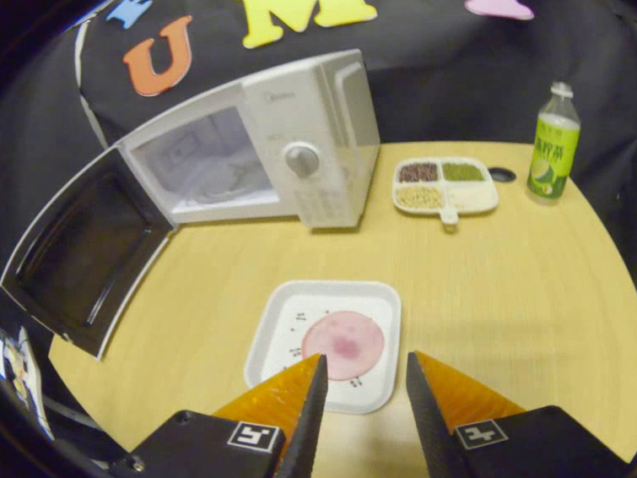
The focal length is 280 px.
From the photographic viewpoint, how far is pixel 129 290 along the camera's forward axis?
1.359ft

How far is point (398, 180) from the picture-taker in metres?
0.43

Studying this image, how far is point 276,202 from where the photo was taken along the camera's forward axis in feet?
1.35

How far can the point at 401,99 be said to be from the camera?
540 mm

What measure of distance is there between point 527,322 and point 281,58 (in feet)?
2.56

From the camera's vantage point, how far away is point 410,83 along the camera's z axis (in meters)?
0.50

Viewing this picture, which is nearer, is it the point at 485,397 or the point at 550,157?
the point at 485,397

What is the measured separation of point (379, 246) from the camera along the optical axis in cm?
33.9

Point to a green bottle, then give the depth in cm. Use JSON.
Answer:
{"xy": [553, 143], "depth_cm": 22.1}

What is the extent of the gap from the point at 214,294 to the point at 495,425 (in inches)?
14.59

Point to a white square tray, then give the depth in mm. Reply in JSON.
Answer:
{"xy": [285, 326], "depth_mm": 284}

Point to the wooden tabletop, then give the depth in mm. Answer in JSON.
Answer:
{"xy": [530, 306], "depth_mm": 208}

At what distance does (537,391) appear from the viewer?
5.60 inches

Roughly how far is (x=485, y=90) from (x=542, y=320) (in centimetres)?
57.9

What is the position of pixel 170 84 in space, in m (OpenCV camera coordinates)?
(-0.473, -0.532, 0.595)

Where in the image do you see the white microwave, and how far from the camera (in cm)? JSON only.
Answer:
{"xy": [310, 139], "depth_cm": 26.8}

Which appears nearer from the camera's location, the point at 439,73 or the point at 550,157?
the point at 550,157

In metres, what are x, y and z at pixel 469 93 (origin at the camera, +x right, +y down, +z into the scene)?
(0.334, -0.398, 0.468)

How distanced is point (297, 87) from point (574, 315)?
1.277 feet

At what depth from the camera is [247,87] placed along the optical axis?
8.98 inches

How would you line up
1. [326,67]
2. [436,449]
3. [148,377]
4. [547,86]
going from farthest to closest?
[547,86], [148,377], [326,67], [436,449]
